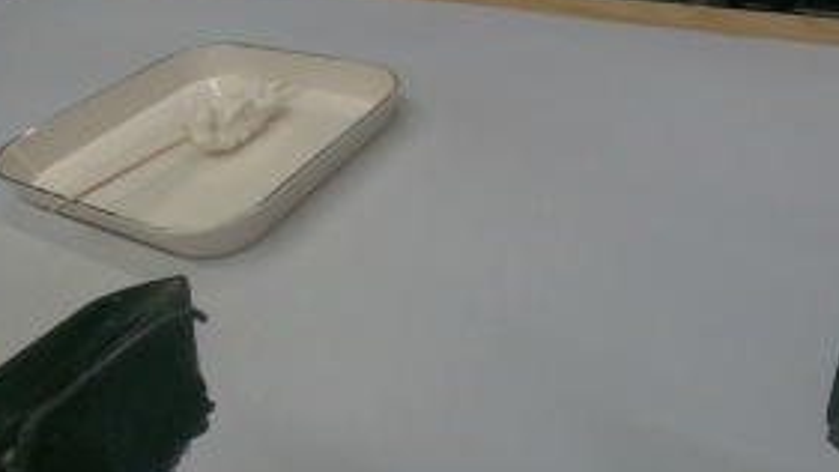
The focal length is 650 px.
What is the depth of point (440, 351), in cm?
20.6
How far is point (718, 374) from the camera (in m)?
0.189
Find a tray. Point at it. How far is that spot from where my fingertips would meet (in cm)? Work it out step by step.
Where the fingertips would meet: pixel (498, 303), depth ≈ 11.2 cm
Tray: pixel (195, 201), depth ≈ 28.0 cm
Forward = object depth - fingertip depth = 28.0 - 11.2 = 16.8 cm
Right of the fingertips ≈ -11.7 cm
Down from the fingertips ≈ -3.4 cm
Straight-line distance = √(forward² + right² + down²) = √(16.8² + (-11.7)² + (-3.4)²) = 20.8 cm
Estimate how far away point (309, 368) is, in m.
0.204
